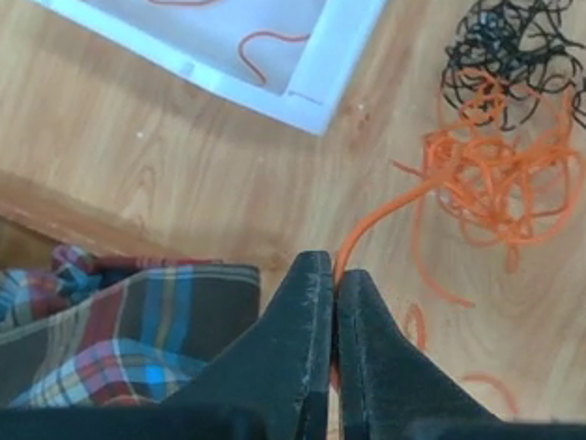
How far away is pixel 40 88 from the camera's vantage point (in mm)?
504

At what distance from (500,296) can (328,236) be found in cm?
9.7

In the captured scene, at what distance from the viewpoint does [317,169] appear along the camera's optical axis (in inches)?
17.36

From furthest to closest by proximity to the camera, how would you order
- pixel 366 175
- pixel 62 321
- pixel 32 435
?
pixel 366 175, pixel 62 321, pixel 32 435

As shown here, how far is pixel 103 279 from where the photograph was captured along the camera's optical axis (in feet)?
1.438

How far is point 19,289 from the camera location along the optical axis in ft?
1.337

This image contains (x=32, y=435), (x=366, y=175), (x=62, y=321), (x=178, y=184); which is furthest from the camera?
(x=178, y=184)

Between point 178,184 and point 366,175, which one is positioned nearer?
point 366,175

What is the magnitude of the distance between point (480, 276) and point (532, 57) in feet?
0.375

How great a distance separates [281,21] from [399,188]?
0.372 ft

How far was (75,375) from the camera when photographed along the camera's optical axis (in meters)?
0.342

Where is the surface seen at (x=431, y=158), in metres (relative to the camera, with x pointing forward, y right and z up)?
(0.419, 0.073, 0.033)

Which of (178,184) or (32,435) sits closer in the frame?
(32,435)

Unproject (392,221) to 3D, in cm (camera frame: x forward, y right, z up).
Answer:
(42.7, 5.3, -0.1)

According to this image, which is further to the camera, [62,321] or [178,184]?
[178,184]

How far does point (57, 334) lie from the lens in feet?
1.248

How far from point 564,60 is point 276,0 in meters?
0.159

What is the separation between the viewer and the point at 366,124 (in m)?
0.431

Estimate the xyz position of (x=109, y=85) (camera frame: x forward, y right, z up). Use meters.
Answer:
(0.487, -0.109, 0.081)

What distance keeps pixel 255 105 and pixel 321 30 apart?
0.161 ft

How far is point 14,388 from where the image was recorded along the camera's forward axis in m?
0.360

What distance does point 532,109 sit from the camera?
15.75 inches

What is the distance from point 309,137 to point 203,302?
11.9cm
